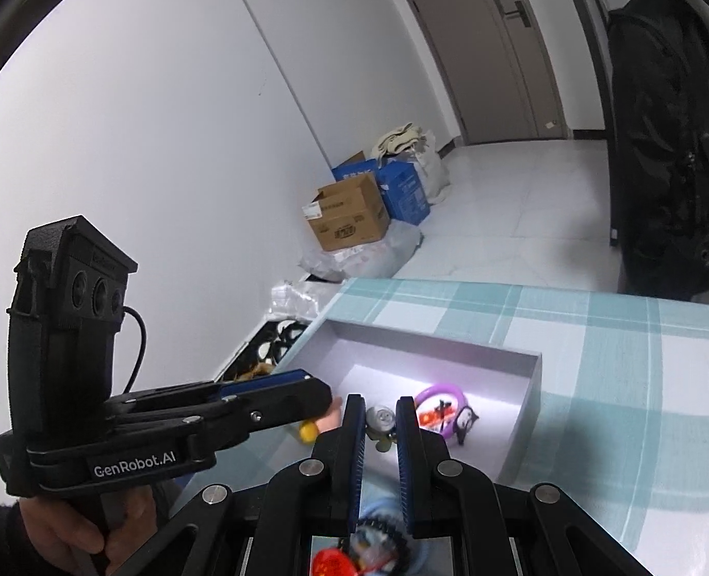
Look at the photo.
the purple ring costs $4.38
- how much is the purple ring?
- $4.38
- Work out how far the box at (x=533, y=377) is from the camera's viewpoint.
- The camera is 5.7 in from the box at (x=533, y=377).
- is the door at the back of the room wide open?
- no, it's closed
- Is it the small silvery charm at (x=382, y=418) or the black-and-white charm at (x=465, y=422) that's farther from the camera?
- The black-and-white charm.
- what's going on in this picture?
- a gripper is holding a small silvery item over a white box of trinkets on a checked tablecloth, with another black gripper on the left and cardboard boxes and a door in the background.
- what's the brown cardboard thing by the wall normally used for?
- packing and storing stuff
